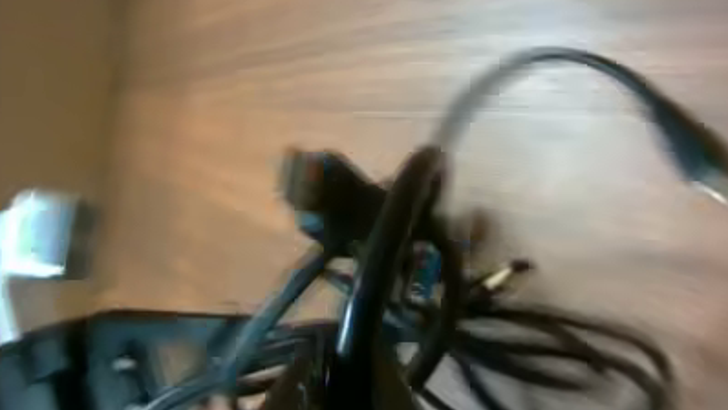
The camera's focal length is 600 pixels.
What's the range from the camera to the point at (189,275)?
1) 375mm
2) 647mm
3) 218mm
2)
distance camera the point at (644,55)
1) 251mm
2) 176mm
1)
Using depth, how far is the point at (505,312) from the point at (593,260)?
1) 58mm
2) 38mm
1)
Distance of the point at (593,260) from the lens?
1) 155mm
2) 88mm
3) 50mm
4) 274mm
4)
